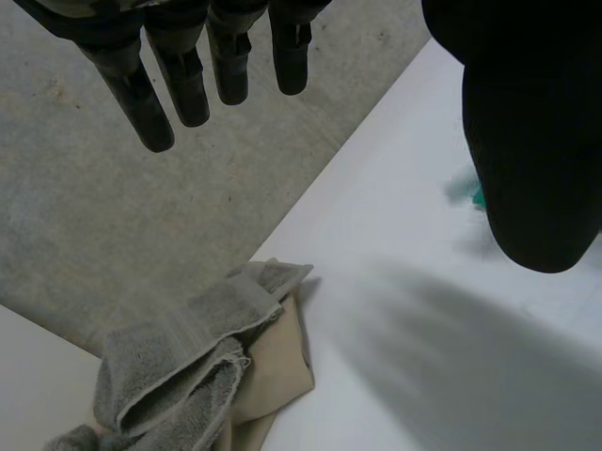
(1) How much distance lies between the grey floor at pixel [142, 216] and the beige cloth at pixel [274, 367], point to point in m? Digits only.
Solution: 0.433
(2) Is the separation between the grey towel at pixel [180, 357] and the camera under 0.6 metres? True or false?
Solution: True
(3) Find the distance between the grey floor at pixel [142, 216] and the camera. Measure in m. Digits only.
Solution: 0.627
(4) Estimate how far from the lens the point at [347, 68] is. Measure in m. Digits only.
Solution: 0.686
(5) What's the distance between the point at [490, 388] and the grey towel at pixel [180, 357] in m? Digits only.
Solution: 0.241
